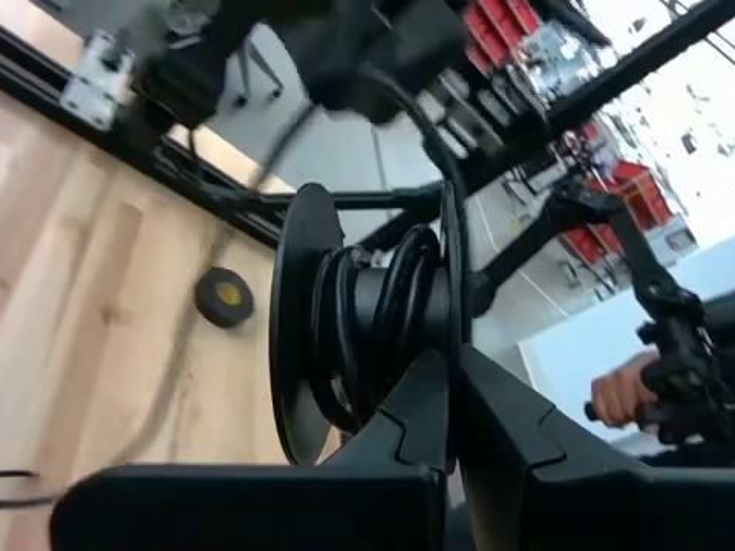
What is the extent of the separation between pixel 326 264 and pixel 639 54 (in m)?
0.653

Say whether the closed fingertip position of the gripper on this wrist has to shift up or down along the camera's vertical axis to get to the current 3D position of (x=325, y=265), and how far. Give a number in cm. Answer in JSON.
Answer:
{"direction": "up", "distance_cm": 2.2}

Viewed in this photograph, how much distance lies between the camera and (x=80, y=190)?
1.835 ft

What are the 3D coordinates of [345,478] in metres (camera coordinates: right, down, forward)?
(-0.002, 0.014, 0.035)

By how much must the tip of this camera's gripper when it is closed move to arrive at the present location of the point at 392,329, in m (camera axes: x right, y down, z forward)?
(-0.011, -0.008, 0.003)

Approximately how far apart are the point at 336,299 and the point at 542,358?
395.0 centimetres

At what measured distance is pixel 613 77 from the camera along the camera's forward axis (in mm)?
616

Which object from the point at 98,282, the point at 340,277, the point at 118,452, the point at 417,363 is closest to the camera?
the point at 417,363

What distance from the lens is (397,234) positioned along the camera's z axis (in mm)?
783

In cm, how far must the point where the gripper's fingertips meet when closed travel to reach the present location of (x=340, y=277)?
3.1

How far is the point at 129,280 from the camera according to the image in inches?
21.60

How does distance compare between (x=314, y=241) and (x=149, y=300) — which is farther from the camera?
(x=149, y=300)

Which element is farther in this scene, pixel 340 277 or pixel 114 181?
pixel 114 181

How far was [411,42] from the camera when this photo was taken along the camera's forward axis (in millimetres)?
216

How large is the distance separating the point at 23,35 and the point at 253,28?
0.280m

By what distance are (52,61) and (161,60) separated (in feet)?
0.494

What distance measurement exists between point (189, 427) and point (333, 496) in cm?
52.6

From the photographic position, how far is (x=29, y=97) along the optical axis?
1.844 ft

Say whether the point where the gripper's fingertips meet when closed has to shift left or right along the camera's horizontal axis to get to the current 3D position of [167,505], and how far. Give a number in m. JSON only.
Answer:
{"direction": "left", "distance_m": 0.031}

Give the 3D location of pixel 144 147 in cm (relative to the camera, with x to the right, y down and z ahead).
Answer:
(-27.6, -15.9, 63.2)

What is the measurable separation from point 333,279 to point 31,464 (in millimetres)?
400

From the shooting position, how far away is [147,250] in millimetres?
588

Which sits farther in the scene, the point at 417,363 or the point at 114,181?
the point at 114,181

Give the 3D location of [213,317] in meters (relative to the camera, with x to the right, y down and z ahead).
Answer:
(-0.182, 0.050, 0.602)

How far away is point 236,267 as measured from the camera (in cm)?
69.1

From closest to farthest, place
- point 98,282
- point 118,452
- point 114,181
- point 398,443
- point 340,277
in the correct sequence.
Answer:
point 398,443, point 340,277, point 118,452, point 98,282, point 114,181

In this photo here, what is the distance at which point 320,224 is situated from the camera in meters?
0.131
